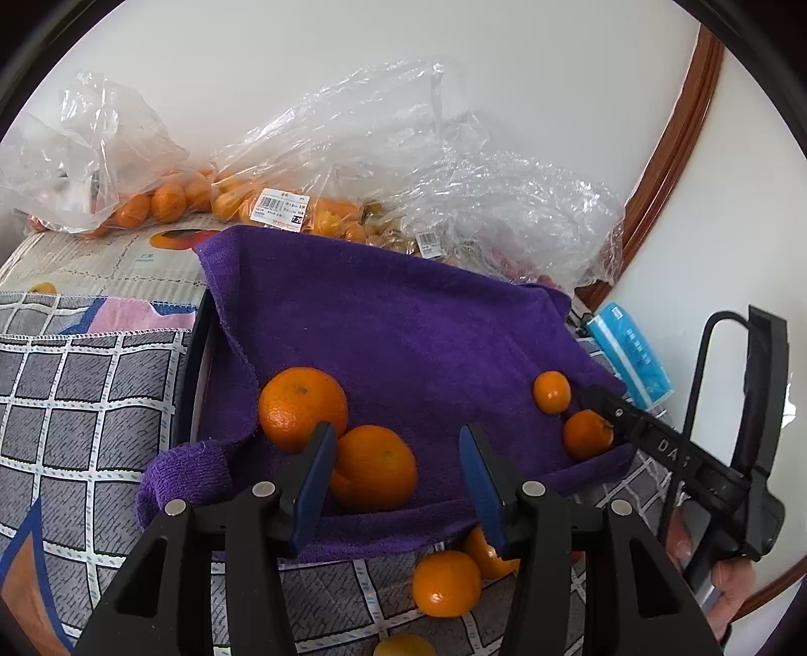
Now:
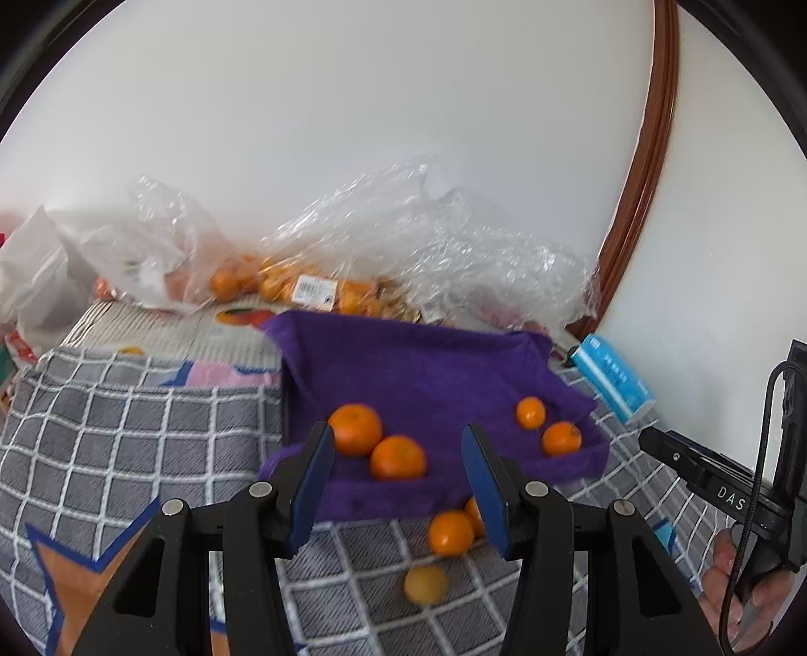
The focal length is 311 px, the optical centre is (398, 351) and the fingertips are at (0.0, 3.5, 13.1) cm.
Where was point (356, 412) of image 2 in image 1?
[307, 383]
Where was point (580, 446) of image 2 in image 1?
[611, 445]
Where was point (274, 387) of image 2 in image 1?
[192, 333]
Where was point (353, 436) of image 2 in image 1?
[297, 420]
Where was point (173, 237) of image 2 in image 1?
[95, 133]
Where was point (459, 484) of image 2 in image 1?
[461, 514]
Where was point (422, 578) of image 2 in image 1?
[399, 647]
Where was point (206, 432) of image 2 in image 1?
[97, 401]
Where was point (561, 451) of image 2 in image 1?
[587, 449]
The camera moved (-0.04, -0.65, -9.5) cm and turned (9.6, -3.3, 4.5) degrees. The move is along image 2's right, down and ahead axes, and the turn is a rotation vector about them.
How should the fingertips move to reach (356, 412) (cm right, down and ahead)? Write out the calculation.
In image 1: (307, 383)
Lens distortion: small
Corrected for the turn = (307, 383) rotated by (-9.6, 3.3, -4.5) degrees = (328, 443)
Shift in y = 443 - 412 = 31 px
Pixels from centre = 443 - 351 = 92 px
Depth = (focal length * move down - pixels from centre * move ahead) / shift = (311 * (-0.65) - 92 * (-9.5)) / 31 = (-202.15 - (-874)) / 31 = 671.85 / 31 = 21.7 cm
Right of the camera = (x - centre x) * depth / focal length = (356 - 398) * 21.7 / 311 = -2.9 cm
Down from the camera = (y - centre y) * depth / focal length = (412 - 351) * 21.7 / 311 = 4.3 cm
Offset = (right, down, depth) - fingertips = (-2.9, 4.3, 21.7) - (0.0, 3.5, 13.1) = (-2.9, 0.8, 8.6) cm
Would closing now pinch that exact spot? no
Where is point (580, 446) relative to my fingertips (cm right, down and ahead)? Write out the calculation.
In image 1: (611, 445)
Lens distortion: too large to triangulate
Depth by eye: about 26.7 cm
Right of the camera: about 18.5 cm
Down from the camera: about 9.7 cm
Offset = (right, down, depth) - fingertips = (18.5, 9.7, 26.7) - (0.0, 3.5, 13.1) = (18.5, 6.2, 13.6) cm
Would closing now pinch that exact spot? no
